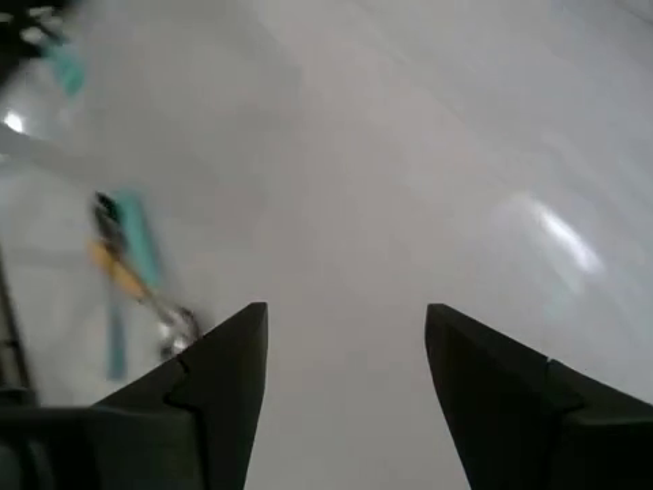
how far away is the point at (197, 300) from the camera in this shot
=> I'd say 0.366 m.
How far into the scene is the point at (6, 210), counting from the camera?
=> Estimated at 0.507 m.
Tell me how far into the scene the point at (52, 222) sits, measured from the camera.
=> About 0.467 m from the camera.
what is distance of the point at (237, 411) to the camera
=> The depth is 0.076 m.
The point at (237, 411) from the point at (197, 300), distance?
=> Best guess: 0.305 m.
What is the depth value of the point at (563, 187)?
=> It's 0.274 m away.
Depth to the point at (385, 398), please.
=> Maybe 0.288 m.
